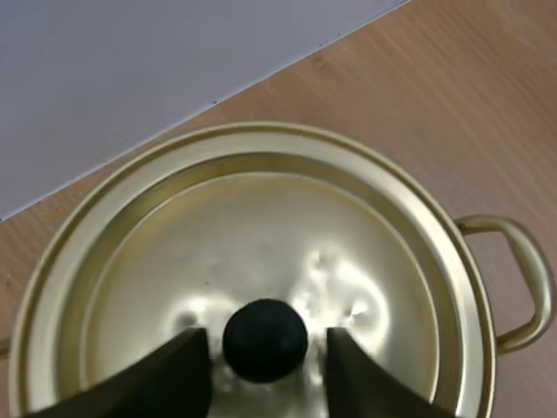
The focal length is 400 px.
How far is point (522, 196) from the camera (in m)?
0.25
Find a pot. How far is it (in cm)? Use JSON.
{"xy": [228, 216], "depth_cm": 15.2}
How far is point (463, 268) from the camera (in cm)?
14.7
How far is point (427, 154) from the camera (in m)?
0.25
